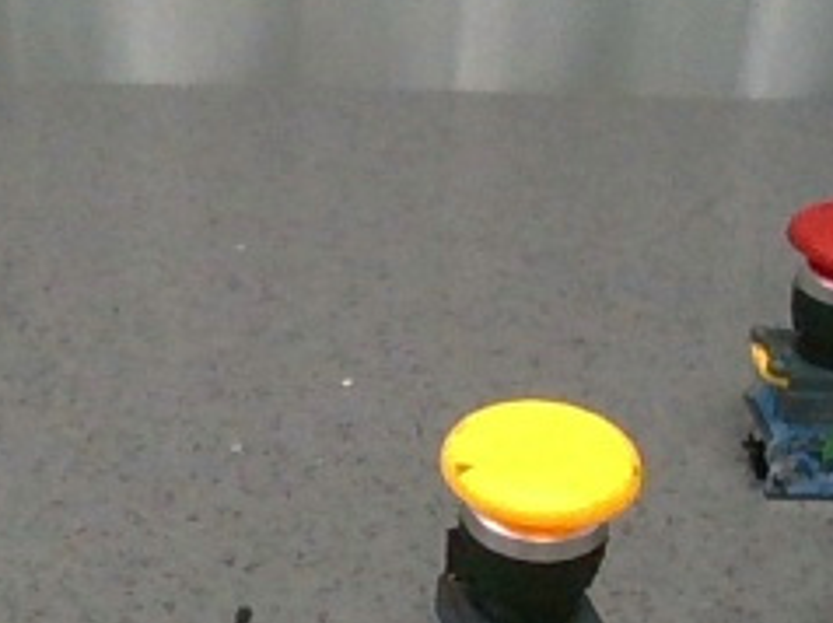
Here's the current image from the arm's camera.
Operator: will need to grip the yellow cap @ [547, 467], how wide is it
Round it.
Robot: About 4 cm.
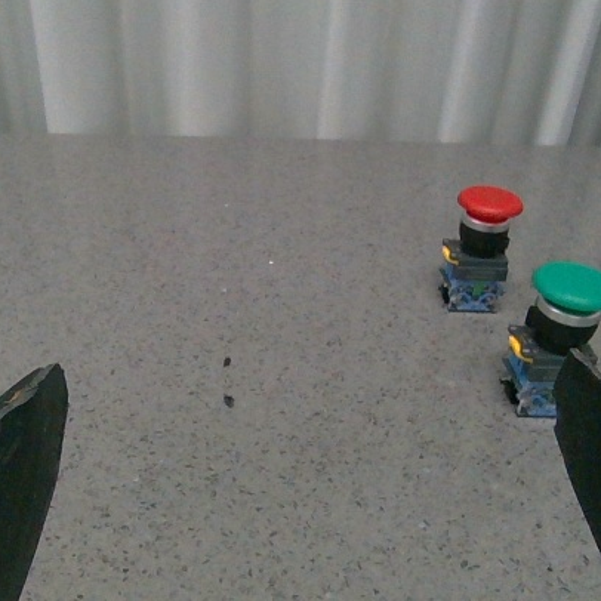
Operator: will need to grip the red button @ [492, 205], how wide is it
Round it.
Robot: About 4 cm.
